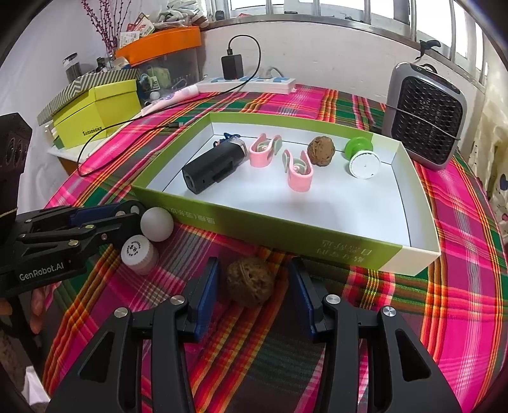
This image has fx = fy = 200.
From this view, does the brown wrinkled walnut appear wider than 66 mm?
=> no
Against the green-and-white round cap at column 362, row 160 as a reference, what is the depth of the brown wrinkled walnut relative to the camera? Answer farther or closer.
=> closer
Would a person carrying the green-and-white round cap at column 362, row 160 over to the brown wrinkled walnut have to move it toward the right or the left side of the photo?
=> left
Left or right: which way does the brown wrinkled walnut travel to reach the smooth white ball in this shot?
=> left
With the green-and-white round cap at column 362, row 160 as the fixed target, is the smooth white ball moved down or up in the image?
=> up
Regarding the picture, is the brown wrinkled walnut down or up from the green-and-white round cap at column 362, row 160?
=> down
